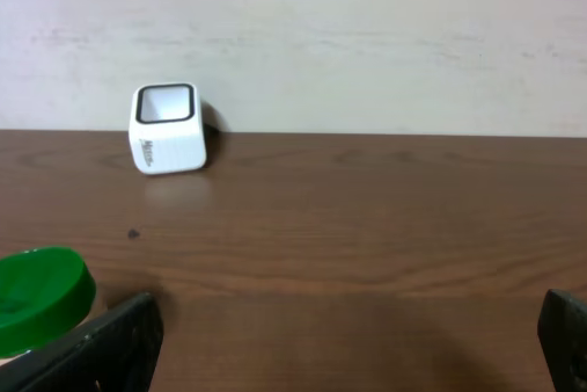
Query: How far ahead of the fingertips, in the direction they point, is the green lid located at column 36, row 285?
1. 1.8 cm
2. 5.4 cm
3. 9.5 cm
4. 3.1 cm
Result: 3.
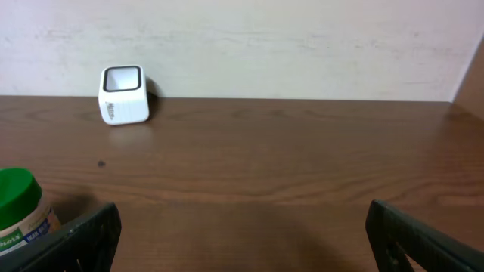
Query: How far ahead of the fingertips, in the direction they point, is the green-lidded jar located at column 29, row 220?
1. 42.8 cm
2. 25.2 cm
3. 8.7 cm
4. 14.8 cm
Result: 3.
